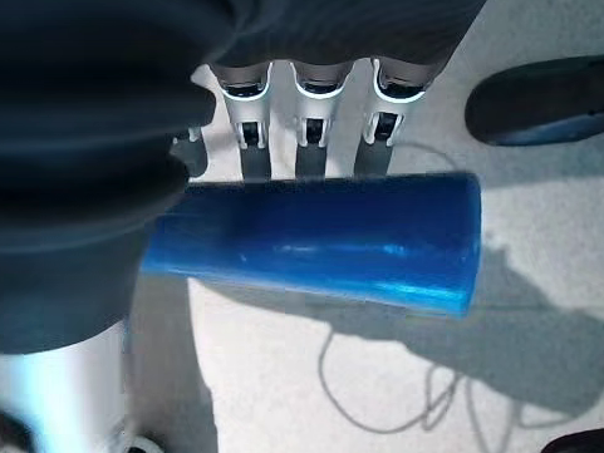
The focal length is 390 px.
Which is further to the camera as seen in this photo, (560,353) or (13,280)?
(560,353)

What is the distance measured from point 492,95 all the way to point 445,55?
39.1 centimetres

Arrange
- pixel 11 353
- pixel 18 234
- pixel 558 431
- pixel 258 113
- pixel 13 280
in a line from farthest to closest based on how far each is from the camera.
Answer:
pixel 558 431
pixel 258 113
pixel 11 353
pixel 13 280
pixel 18 234

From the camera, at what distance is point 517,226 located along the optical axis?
0.467m

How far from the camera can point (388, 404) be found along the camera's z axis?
1.541 feet

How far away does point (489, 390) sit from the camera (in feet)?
1.501

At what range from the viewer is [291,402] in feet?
1.566

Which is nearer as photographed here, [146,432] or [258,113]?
[258,113]

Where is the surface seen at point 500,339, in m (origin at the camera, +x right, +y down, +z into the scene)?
(0.222, 0.129, 0.458)

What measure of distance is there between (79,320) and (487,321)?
45.7 cm

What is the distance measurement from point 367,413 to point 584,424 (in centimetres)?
23.1

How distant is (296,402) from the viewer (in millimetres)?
477

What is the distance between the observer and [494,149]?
47.0 cm

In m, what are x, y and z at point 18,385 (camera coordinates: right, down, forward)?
(-0.112, 0.063, 0.142)

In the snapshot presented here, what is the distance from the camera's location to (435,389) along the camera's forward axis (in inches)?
18.31

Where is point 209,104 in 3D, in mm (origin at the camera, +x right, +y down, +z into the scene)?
(-16, -20, 69)

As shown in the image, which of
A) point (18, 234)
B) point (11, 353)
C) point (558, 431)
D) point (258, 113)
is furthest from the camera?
point (558, 431)

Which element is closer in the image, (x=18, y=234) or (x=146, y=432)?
(x=18, y=234)

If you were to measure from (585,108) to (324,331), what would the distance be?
34.4cm

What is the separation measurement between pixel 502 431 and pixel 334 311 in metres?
0.233

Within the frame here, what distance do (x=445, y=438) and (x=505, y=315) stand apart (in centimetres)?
16.1

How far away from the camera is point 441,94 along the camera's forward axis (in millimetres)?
481

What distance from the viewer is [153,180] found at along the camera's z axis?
0.225 ft
